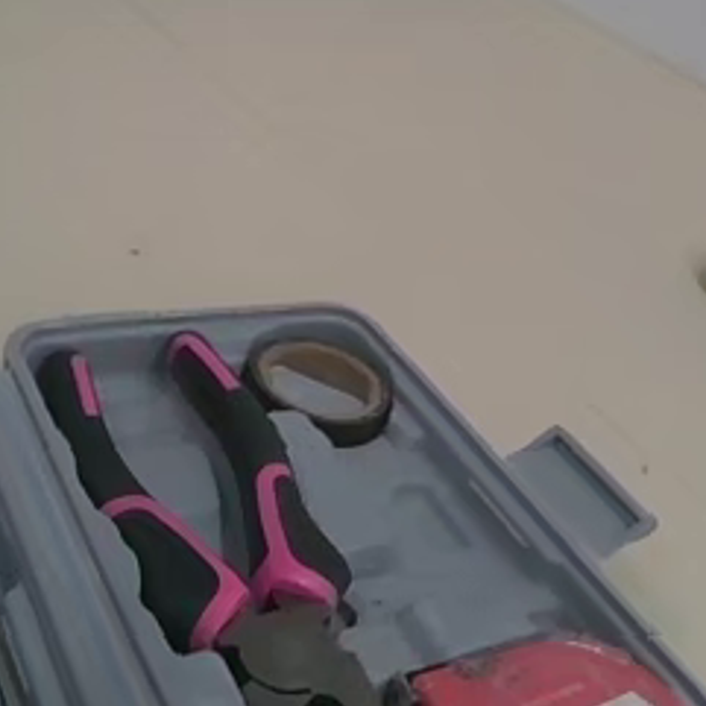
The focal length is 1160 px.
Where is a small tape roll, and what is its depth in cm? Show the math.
Pixel: (323, 382)
Endpoints: (256, 350), (385, 420)
Size in the image = sqrt((385 - 256)^2 + (420 - 350)^2) = 147 px
True size ≈ 4.3 cm
Depth = focal length * true size / size in the image = 1160 * 4.3 / 147 = 33.9 cm
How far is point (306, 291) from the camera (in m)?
0.40
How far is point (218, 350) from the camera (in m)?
0.34
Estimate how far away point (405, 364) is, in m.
0.34
